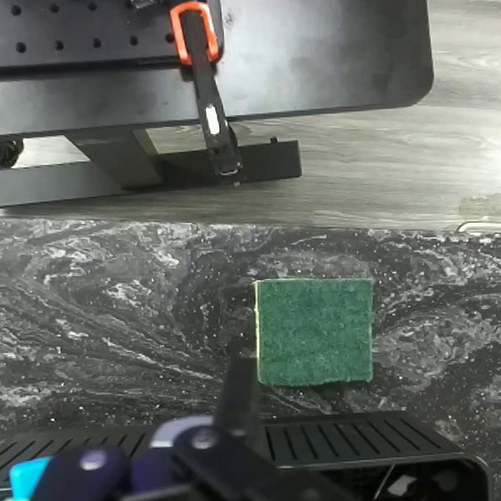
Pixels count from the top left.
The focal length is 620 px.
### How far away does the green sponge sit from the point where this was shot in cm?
43.0

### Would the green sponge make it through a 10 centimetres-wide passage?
yes

